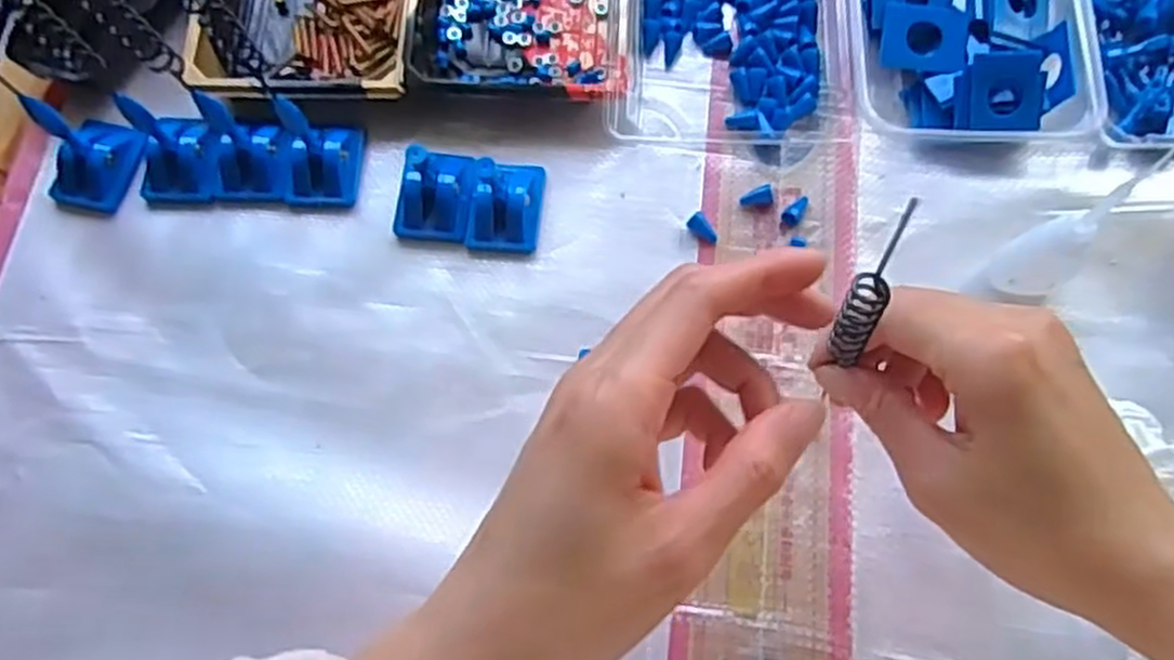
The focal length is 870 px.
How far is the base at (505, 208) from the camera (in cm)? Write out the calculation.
Opposite edges: (512, 165), (500, 255)
Real span ≈ 4.3 cm
Span in the image = √((512 - 500)² + (255 - 165)²) = 91 px
Distance from the camera = focal length · real span / span in the image = 870 · 4.3 / 91 = 41.1 cm
